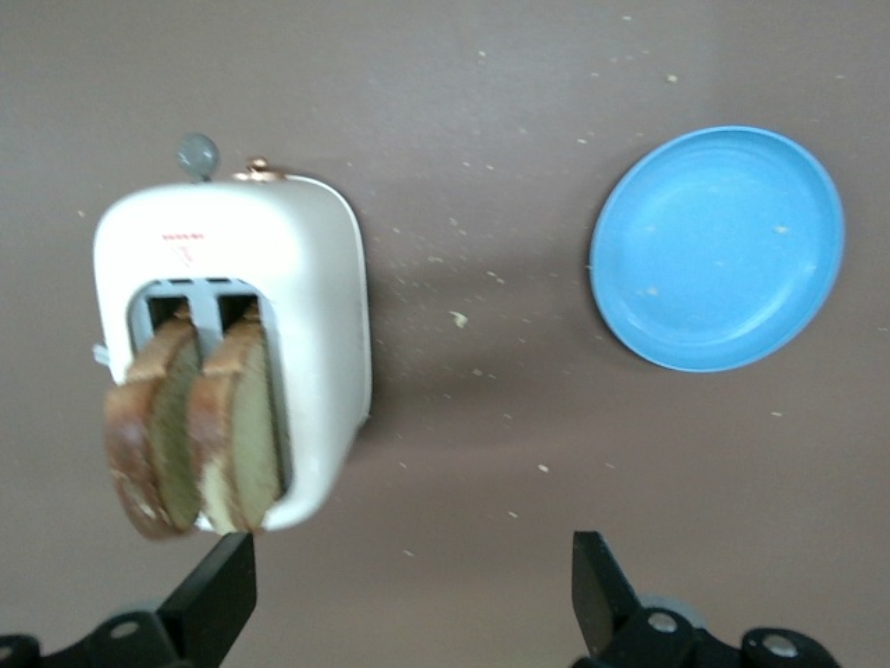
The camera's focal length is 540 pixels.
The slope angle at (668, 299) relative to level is 2°.
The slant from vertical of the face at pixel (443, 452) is 90°.
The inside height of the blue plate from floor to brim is 1.9 cm.
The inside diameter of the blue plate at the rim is 19.1 cm.
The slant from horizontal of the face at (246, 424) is 86°.
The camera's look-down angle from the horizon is 74°.
